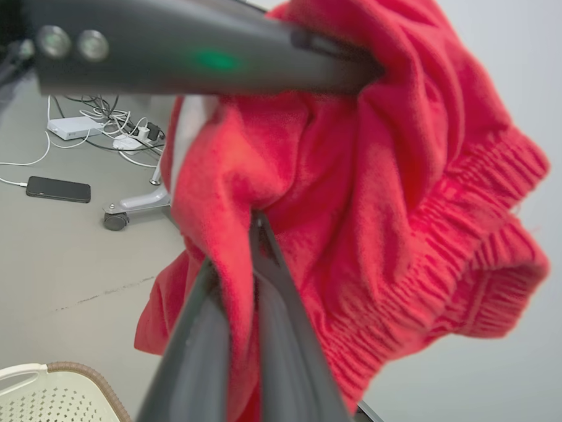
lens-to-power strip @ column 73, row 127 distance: 103 cm
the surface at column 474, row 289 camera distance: 11 cm
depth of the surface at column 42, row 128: 97 cm
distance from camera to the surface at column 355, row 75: 8 cm
